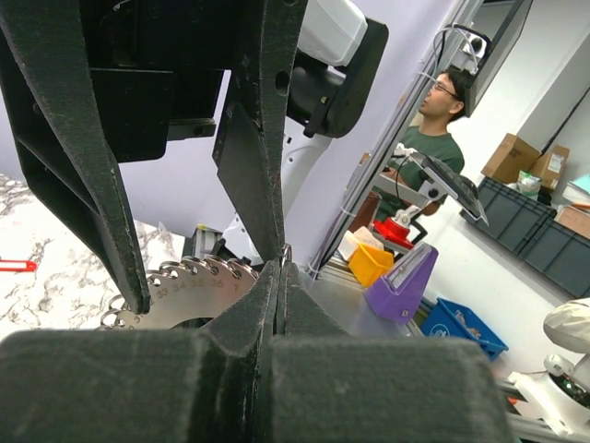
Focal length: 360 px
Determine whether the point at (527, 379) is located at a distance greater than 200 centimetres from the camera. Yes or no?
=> no
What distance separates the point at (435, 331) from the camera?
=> 219.4 centimetres
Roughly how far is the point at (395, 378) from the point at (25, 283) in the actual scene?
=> 56.7 centimetres
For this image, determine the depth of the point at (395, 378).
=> 3.1 centimetres
